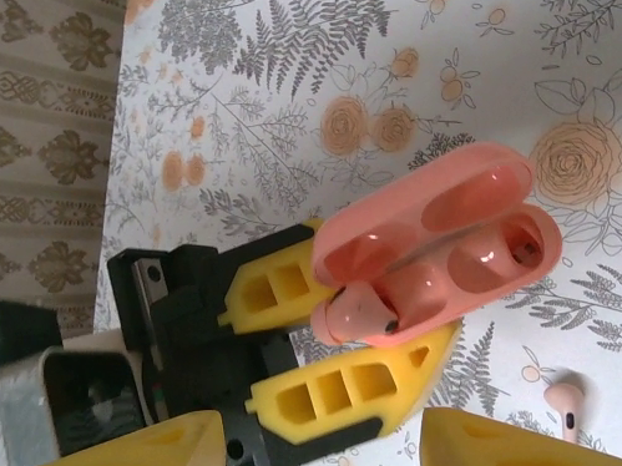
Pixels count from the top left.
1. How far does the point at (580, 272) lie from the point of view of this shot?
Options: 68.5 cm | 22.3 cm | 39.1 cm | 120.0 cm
22.3 cm
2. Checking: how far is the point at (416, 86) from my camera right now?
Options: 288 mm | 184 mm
288 mm
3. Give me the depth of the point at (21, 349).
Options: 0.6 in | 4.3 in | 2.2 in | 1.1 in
4.3 in
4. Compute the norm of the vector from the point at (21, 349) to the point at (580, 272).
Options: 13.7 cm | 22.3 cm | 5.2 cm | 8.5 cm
22.3 cm
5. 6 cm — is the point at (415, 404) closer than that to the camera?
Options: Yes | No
No
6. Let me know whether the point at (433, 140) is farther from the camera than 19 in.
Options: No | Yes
No
